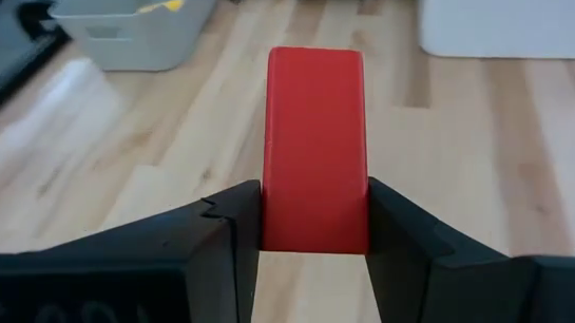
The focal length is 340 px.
### Measure longest side of the red bar block.
Options: 11.3 centimeters | 6.3 centimeters
6.3 centimeters

### width of the red bar block?
Options: 3.0 centimeters | 1.7 centimeters
3.0 centimeters

### distance from camera to the red bar block?
Options: 10.3 centimeters | 4.4 centimeters | 6.8 centimeters | 15.8 centimeters
10.3 centimeters

